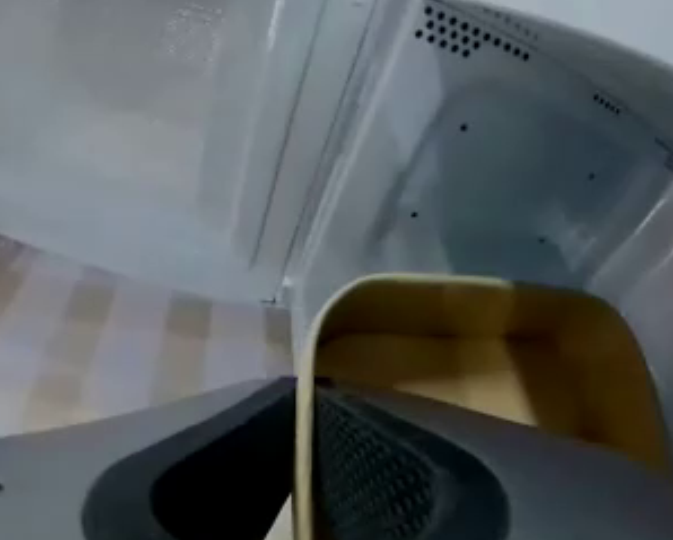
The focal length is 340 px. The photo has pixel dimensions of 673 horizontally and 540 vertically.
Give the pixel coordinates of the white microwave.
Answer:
(660, 195)

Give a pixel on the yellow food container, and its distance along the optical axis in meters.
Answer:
(500, 364), 0.151 meters

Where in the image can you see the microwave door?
(109, 59)

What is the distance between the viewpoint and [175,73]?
0.559 feet

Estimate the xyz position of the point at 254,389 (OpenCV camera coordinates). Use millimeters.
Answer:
(-26, 39, 107)

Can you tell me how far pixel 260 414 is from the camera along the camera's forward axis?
0.314 feet

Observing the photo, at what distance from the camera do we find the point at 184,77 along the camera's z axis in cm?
17.3

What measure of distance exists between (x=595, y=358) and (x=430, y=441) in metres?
0.122

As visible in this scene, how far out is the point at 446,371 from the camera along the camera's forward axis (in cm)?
14.8

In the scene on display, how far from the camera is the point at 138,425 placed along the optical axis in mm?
74

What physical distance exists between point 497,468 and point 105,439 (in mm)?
84

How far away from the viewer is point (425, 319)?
0.465 feet

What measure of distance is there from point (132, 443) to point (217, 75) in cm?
19.0

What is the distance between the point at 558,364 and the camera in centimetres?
15.2

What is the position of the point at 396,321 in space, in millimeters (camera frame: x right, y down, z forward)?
(25, 22, 142)

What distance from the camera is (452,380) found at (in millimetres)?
148

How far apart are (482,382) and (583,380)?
56mm
